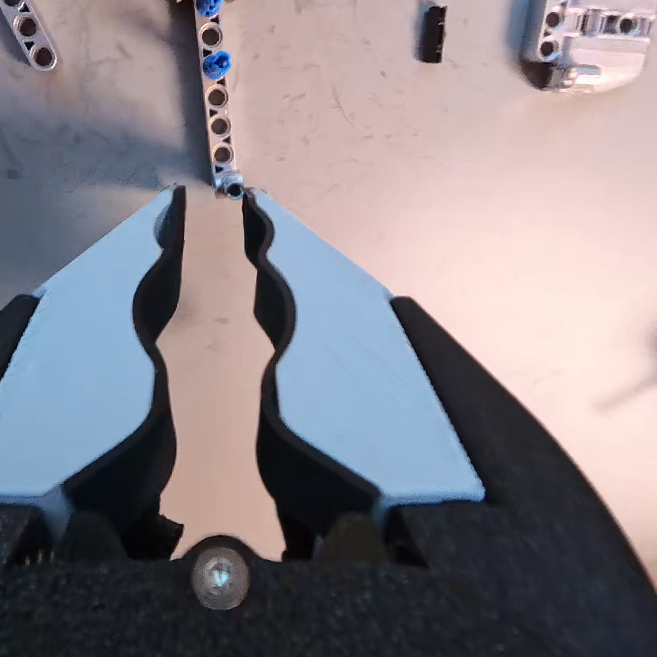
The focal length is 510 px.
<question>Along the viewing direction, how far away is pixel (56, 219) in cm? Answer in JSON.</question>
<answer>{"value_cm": 13.8}</answer>
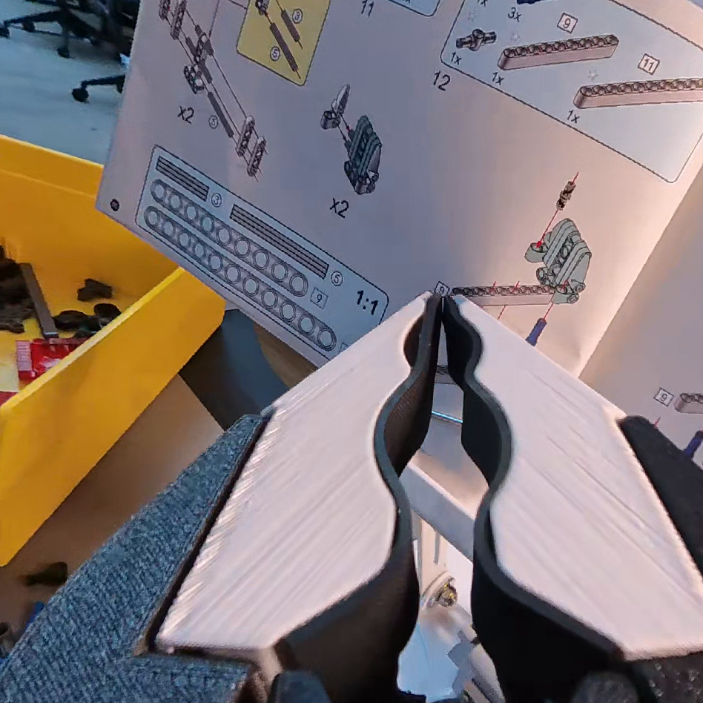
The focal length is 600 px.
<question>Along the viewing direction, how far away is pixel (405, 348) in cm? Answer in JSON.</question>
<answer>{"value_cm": 11.7}</answer>
